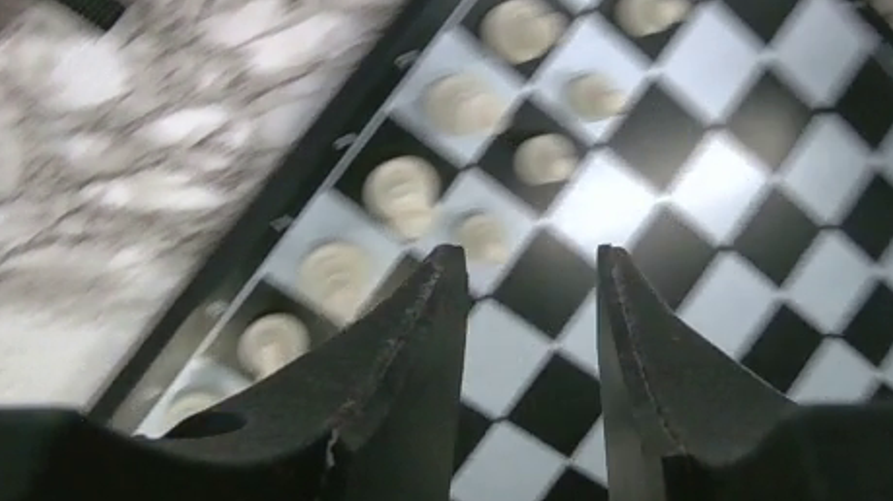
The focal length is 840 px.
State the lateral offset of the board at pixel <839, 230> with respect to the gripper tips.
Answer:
right by 4.4in
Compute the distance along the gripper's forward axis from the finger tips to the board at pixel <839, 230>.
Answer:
4.1in
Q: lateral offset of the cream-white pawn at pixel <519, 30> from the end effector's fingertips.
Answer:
left by 0.3in
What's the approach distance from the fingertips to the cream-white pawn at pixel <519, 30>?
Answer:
4.6in
